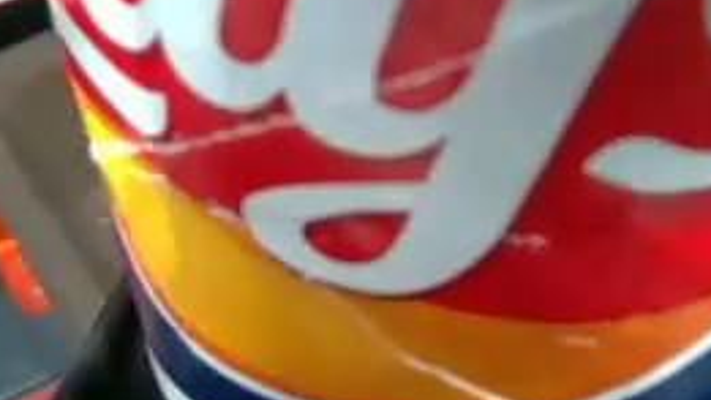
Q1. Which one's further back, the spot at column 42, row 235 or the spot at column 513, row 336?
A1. The spot at column 42, row 235.

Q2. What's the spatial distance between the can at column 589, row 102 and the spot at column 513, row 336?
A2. 17 millimetres.

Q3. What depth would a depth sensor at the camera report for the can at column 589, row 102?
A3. 44 millimetres.

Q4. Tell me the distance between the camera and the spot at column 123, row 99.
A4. 51 millimetres.

